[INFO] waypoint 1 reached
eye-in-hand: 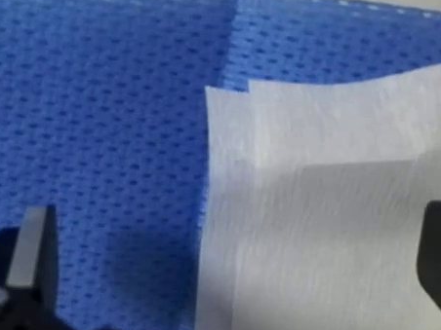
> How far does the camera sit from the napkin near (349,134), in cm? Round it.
18 cm
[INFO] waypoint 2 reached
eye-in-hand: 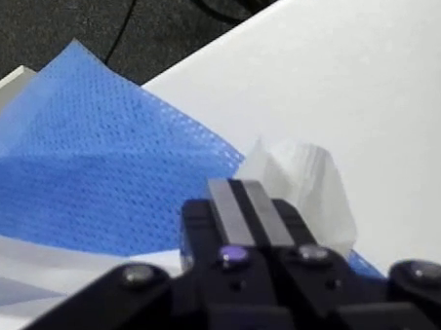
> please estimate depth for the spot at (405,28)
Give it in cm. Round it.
24 cm
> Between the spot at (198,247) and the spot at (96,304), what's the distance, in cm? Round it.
3 cm
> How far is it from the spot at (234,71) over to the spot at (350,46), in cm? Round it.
5 cm
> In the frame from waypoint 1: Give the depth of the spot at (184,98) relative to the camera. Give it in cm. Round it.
19 cm
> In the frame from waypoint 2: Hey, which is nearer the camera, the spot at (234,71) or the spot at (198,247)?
the spot at (198,247)
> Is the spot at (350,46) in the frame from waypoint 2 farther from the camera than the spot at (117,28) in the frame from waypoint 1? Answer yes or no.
yes
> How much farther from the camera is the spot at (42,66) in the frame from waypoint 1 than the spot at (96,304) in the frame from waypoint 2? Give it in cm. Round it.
6 cm
